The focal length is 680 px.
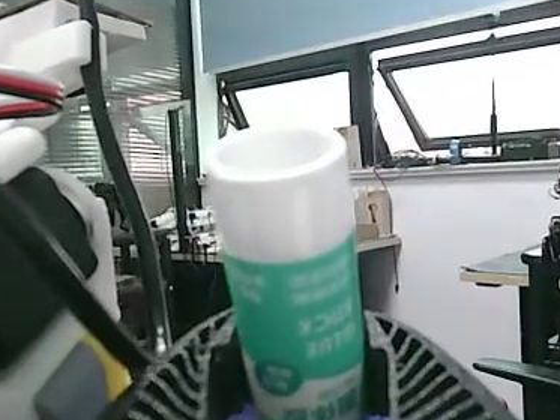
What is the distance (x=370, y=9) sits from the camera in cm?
271.8

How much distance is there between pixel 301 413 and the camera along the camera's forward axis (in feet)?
0.397

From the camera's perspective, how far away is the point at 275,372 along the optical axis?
4.66 inches

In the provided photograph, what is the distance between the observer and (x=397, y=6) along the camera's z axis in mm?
2632

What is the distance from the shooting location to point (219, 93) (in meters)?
3.430

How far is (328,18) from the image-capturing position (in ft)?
9.362

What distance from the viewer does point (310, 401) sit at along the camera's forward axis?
0.120 meters

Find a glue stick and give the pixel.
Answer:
(290,294)
